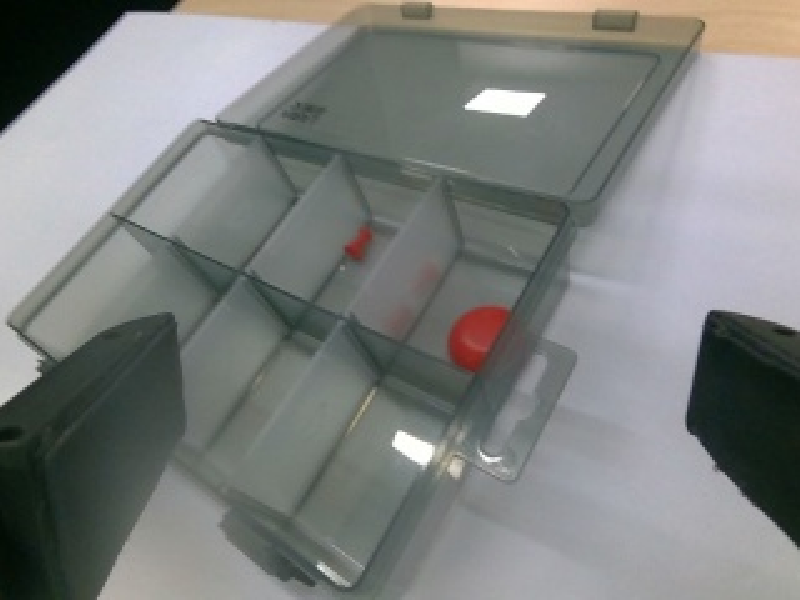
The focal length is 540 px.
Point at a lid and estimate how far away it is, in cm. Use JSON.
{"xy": [503, 98], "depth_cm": 26.6}
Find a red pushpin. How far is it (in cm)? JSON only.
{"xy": [478, 326], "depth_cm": 19.5}
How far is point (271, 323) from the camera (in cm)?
21.9
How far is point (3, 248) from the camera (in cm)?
34.2
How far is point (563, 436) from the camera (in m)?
0.175
